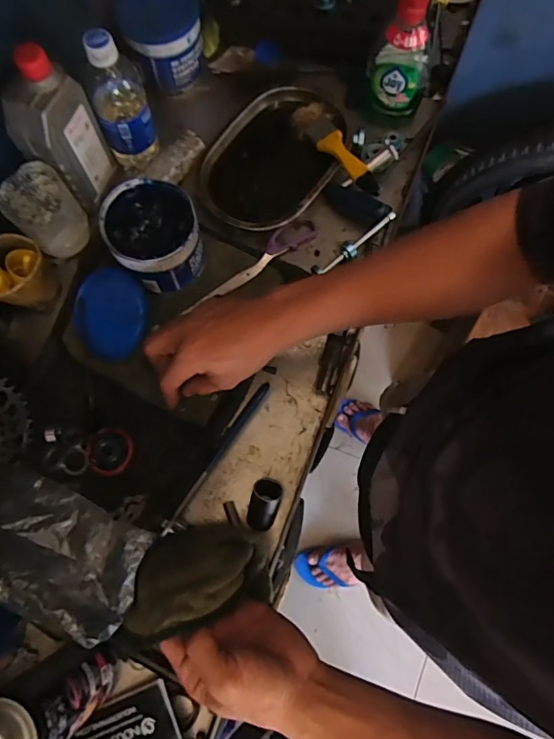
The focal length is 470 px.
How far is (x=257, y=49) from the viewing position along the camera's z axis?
651 mm

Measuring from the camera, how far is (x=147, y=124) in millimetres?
568

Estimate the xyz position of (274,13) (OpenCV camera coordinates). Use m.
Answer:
(-0.003, -0.481, 0.636)

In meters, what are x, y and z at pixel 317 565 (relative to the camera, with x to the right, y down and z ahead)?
(0.108, 0.524, 1.263)

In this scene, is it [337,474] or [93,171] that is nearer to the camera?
[93,171]

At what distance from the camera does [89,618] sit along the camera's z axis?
462mm

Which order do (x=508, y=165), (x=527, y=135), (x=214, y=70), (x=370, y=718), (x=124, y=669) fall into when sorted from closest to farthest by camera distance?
(x=370, y=718) → (x=124, y=669) → (x=214, y=70) → (x=508, y=165) → (x=527, y=135)

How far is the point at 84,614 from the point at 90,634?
20mm

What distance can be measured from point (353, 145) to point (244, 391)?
0.350 metres

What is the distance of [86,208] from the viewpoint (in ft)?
1.892

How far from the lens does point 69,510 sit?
1.618ft

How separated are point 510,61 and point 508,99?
3.62 inches

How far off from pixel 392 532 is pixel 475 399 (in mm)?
155

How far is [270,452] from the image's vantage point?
0.523 m

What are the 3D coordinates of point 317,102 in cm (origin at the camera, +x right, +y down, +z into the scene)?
(5.2, -34.7, 61.4)

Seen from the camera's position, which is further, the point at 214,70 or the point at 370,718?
the point at 214,70

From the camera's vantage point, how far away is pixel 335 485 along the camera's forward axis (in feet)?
4.306

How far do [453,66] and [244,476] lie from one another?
2.052 ft

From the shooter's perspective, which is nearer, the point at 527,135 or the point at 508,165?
the point at 508,165

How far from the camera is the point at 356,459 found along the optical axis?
1347 mm

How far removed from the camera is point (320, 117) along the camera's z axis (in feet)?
2.002

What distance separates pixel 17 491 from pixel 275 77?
62.2 cm

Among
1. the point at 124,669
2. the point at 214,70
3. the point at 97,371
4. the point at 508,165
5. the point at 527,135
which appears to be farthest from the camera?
the point at 527,135
